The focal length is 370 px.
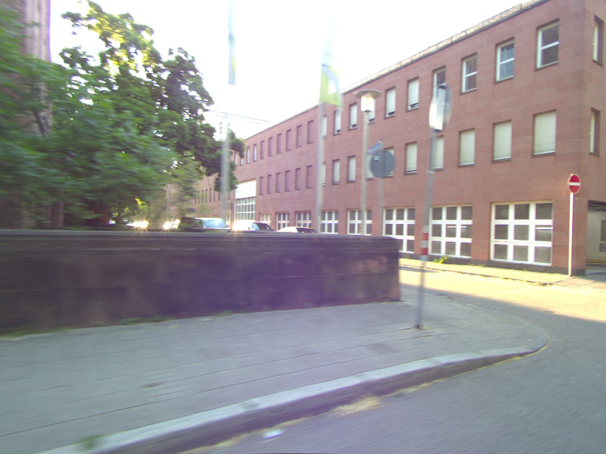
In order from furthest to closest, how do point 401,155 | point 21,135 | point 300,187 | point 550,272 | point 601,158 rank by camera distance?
point 300,187 > point 401,155 > point 601,158 > point 550,272 > point 21,135

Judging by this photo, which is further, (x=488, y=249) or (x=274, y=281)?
(x=488, y=249)

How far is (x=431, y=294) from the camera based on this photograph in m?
8.40

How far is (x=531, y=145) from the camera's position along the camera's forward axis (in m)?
13.8

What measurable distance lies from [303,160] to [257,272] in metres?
21.4

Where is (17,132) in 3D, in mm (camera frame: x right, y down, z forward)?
(-5245, -1663, 6759)

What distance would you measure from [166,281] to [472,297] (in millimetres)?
6649

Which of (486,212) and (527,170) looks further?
(486,212)

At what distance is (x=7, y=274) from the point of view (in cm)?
413

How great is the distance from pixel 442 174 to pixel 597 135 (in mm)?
5470

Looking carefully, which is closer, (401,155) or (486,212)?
(486,212)

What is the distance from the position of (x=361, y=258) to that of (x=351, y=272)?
345 millimetres

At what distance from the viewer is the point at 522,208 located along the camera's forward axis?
14.1 metres

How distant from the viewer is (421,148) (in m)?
17.9

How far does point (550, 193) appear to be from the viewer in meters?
13.1

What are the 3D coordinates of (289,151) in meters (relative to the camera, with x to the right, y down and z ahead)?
(-1.03, -5.48, 28.18)

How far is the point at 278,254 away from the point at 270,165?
25.3 meters

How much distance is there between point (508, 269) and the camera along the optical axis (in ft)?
44.4

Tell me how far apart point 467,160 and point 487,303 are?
9.72 meters

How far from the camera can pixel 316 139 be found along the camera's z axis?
757cm

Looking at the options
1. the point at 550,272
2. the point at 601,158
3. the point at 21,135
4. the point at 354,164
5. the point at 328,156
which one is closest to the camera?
the point at 21,135

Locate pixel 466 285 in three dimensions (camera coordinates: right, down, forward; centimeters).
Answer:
(431, 149, 990)

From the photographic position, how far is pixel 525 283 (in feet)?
34.2
